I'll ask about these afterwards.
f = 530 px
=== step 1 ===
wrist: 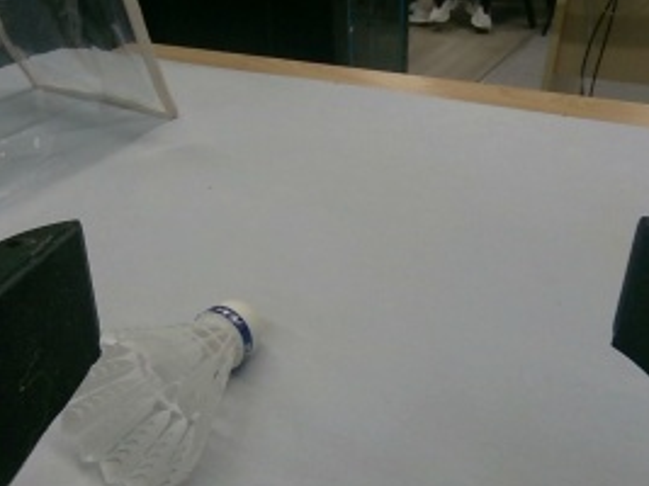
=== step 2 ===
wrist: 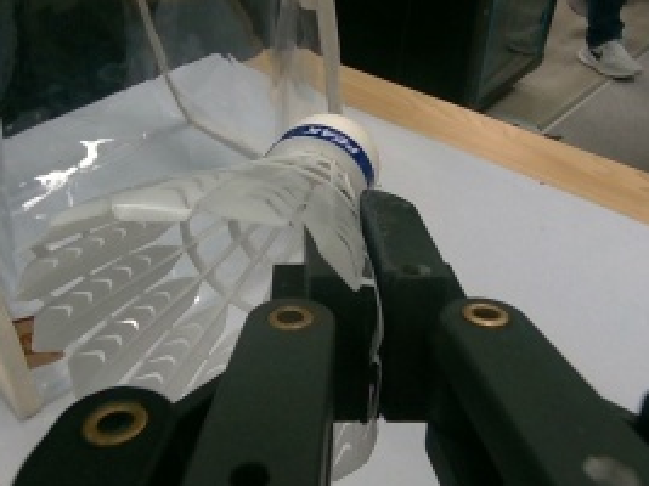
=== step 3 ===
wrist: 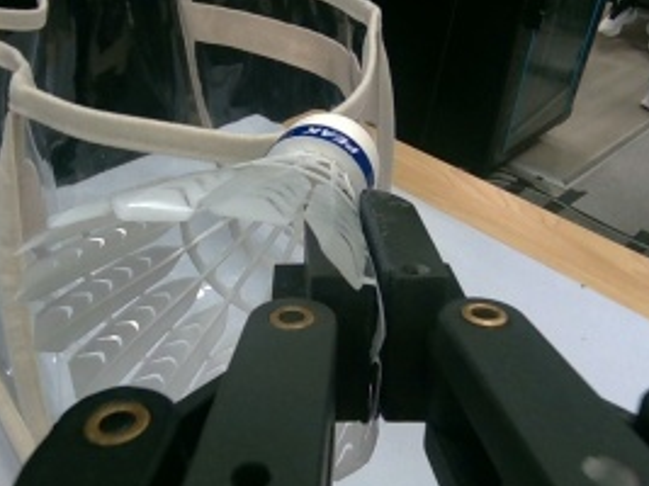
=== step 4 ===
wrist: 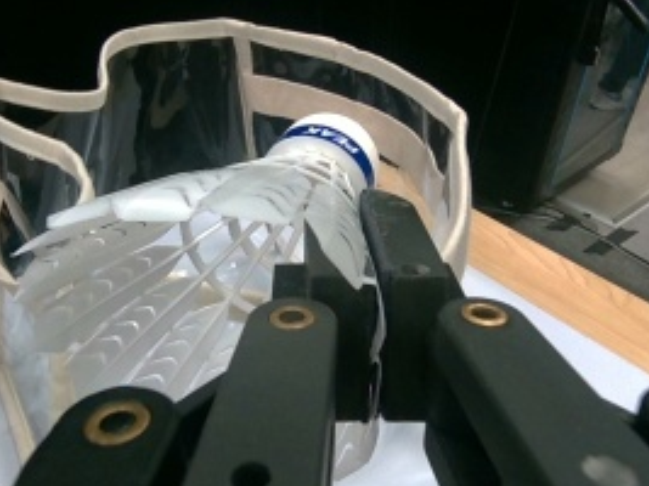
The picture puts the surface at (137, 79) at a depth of 35.2 centimetres.
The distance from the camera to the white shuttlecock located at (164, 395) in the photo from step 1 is 20.1 centimetres.
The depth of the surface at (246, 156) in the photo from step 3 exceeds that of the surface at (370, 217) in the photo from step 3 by 5.8 centimetres.
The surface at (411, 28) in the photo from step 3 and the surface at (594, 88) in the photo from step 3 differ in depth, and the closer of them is the surface at (411, 28) in the photo from step 3.
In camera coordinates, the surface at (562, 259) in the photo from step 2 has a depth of 35.0 centimetres.
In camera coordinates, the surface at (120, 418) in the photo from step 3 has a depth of 6.1 centimetres.
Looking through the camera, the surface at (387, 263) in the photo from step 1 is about 27.5 centimetres away.
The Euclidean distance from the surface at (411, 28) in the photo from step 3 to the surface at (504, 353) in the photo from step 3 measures 140.0 centimetres.
